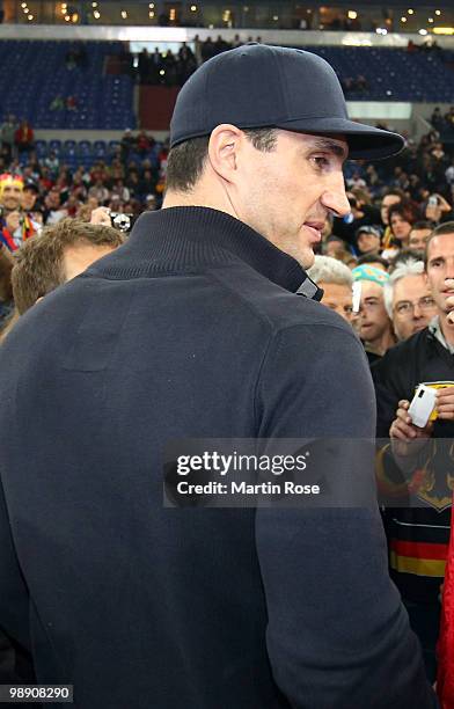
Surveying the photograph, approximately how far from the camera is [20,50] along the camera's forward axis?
77.6 feet

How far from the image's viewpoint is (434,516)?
2.07 m

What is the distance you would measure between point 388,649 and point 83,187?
14624 mm

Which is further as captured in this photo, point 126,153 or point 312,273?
point 126,153

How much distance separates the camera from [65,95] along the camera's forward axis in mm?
21359

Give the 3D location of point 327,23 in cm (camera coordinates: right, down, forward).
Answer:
(299, -987, 2552)

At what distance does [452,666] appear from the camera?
47.4 inches

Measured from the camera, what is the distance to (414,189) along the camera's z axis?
13.7 metres

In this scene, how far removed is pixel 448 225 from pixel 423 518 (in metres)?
0.83

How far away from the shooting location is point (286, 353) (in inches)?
32.6

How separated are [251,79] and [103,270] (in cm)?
29

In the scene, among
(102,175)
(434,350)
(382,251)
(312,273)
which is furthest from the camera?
(102,175)

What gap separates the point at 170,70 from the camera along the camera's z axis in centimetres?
2111

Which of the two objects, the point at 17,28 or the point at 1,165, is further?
the point at 17,28

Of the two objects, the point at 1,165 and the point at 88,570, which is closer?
the point at 88,570

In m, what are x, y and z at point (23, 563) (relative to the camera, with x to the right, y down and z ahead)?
(-0.24, 0.25, 1.02)

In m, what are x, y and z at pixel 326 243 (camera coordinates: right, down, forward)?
(0.62, -0.70, 5.39)

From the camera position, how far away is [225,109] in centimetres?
101

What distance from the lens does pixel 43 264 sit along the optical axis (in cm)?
181

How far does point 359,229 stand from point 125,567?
5.47m

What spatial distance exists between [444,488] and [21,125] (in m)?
17.7

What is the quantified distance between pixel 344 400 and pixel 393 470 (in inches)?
51.2

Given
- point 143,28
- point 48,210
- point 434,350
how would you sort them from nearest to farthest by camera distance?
1. point 434,350
2. point 48,210
3. point 143,28
